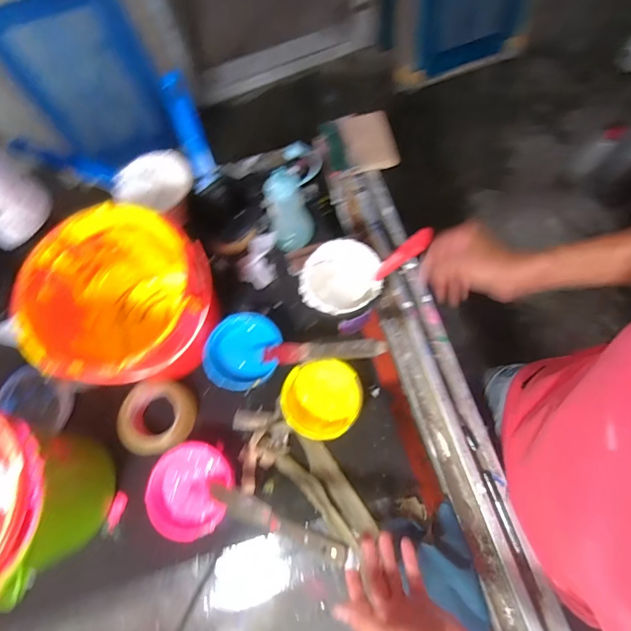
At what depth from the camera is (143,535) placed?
24.55 inches

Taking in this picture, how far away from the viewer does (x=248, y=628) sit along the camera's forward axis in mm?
574

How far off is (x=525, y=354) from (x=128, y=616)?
4.797 feet

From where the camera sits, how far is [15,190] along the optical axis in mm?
517

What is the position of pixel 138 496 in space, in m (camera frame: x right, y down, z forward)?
(-0.289, 0.294, 0.652)

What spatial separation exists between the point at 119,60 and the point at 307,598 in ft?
5.241

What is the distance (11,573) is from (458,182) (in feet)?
5.353

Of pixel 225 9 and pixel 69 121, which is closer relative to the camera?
pixel 69 121

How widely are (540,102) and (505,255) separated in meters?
1.761

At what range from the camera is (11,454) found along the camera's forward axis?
1.496 feet

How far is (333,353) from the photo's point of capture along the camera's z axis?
55.3cm

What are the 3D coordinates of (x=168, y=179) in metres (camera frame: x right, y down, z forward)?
(-0.283, -0.263, 0.753)

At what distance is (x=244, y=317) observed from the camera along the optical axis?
63.7 centimetres

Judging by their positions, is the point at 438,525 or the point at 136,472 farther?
the point at 136,472

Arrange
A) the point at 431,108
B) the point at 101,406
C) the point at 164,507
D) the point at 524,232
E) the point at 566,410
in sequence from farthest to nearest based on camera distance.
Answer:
the point at 431,108 → the point at 524,232 → the point at 101,406 → the point at 164,507 → the point at 566,410

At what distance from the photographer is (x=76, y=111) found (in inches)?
55.21

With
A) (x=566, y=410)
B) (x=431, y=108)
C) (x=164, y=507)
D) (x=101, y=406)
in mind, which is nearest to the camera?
(x=566, y=410)

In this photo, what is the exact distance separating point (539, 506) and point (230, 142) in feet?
7.237

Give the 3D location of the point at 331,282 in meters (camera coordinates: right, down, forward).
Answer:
(0.026, -0.053, 0.619)

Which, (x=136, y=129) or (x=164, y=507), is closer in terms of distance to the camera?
(x=164, y=507)

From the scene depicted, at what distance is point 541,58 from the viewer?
1.711 meters

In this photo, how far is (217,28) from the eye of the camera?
1.970 meters

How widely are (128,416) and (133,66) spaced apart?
50.84 inches
